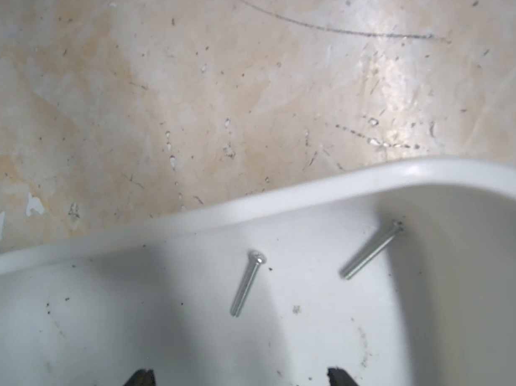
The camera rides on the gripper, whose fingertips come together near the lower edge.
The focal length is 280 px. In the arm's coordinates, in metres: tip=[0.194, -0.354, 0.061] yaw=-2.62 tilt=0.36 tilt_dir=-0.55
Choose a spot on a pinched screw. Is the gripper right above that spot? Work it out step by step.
Pinched screw: at (256, 258)
Spot straight below the gripper: (263, 314)
Error right in the picture: about -0.004 m
Error up in the picture: about 0.028 m
Picture right, in the arm's axes = (cos(yaw), sin(yaw)) = (cos(-2.62), sin(-2.62)) = (-0.867, -0.498)
Picture up, in the arm's axes = (-sin(yaw), cos(yaw)) = (0.498, -0.867)
Move = error right * picture right + error up * picture up = -0.004 * (-0.867, -0.498) + 0.028 * (0.498, -0.867) = (0.017, -0.022) m
Goal = tip + move = (0.194, -0.354) + (0.017, -0.022) = (0.211, -0.376) m
Distance to move = sqrt(0.017^2 + (-0.022)^2) = 0.028 m
Lined up (within 0.02 m)? 0.028 >= 0.02, so no
